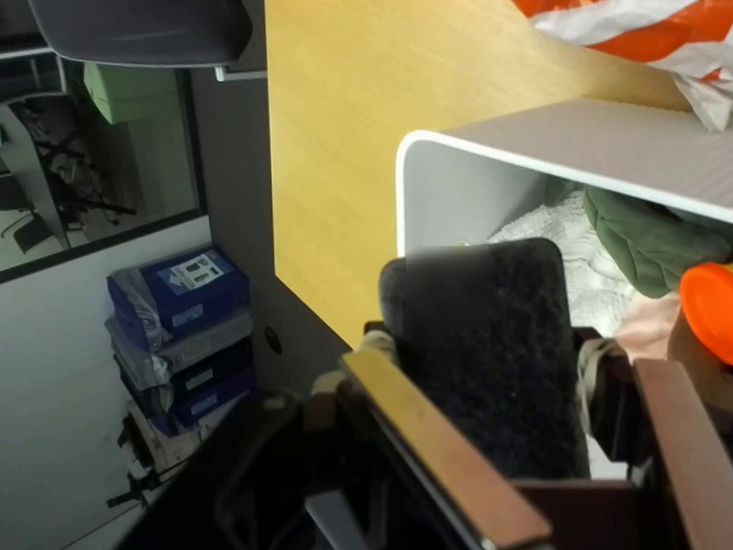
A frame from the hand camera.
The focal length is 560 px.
Is pixel (263, 121) further back in the scene than pixel (52, 356)?
A: Yes B: No
=> B
Is pixel (182, 428) further back in the scene than pixel (372, 143)?
A: Yes B: No
=> A
Is pixel (326, 76) further back in the scene than pixel (183, 262)?
A: No B: Yes
=> A
What is the direct line distance between pixel (182, 428) and pixel (326, 76)?
A: 393 centimeters B: 794 centimeters
=> A
